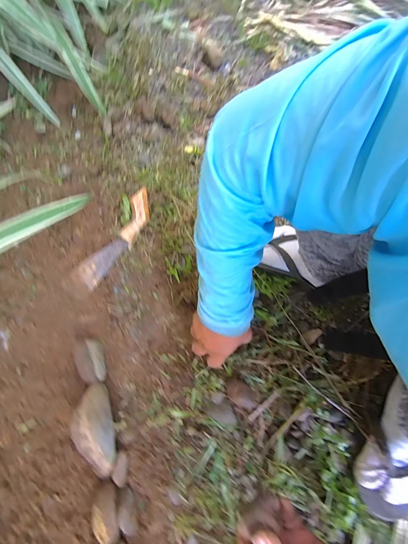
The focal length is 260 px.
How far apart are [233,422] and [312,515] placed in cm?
18.1

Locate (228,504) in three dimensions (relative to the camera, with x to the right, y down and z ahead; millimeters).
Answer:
(38, 372, 424)

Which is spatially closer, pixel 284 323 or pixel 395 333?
pixel 395 333

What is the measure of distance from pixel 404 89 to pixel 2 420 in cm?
65.0

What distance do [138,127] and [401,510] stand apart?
91.6 cm

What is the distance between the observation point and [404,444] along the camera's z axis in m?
0.423

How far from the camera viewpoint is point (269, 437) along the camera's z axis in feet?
1.533

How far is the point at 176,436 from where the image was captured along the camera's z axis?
0.454 metres

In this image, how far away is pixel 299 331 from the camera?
524mm

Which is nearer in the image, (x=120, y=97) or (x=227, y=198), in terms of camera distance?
(x=227, y=198)

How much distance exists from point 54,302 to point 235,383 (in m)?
0.391

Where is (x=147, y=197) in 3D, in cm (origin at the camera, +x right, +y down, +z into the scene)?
(-12.6, -16.5, 57.5)

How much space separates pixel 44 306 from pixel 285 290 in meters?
0.486

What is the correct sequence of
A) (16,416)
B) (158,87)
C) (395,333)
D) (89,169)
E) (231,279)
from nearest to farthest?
(395,333) < (231,279) < (16,416) < (89,169) < (158,87)

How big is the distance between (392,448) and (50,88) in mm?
1162

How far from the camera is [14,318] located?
491 mm

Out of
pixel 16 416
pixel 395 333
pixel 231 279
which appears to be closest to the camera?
pixel 395 333

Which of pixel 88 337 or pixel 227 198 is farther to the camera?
pixel 88 337

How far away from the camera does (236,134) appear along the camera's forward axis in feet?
0.718

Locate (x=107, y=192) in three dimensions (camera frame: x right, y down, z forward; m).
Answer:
(-0.228, -0.187, 0.610)

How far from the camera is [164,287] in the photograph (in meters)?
0.553

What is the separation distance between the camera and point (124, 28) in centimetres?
77.1

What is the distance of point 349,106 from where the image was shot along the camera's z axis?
0.143m
